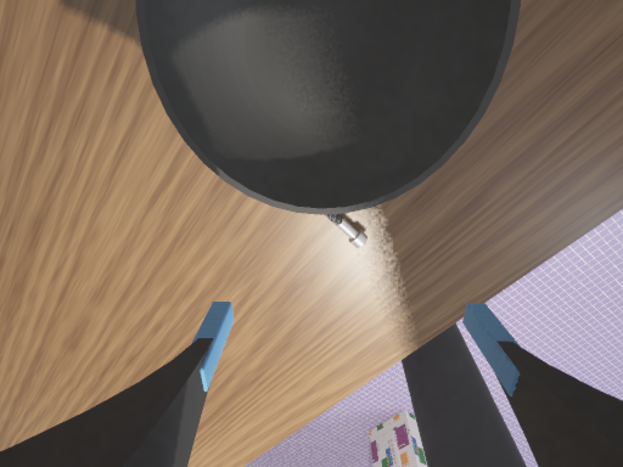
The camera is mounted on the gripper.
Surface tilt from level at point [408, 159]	62 deg
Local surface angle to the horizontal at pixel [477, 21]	62 deg
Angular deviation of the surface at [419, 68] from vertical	57 deg
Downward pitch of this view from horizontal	61 deg
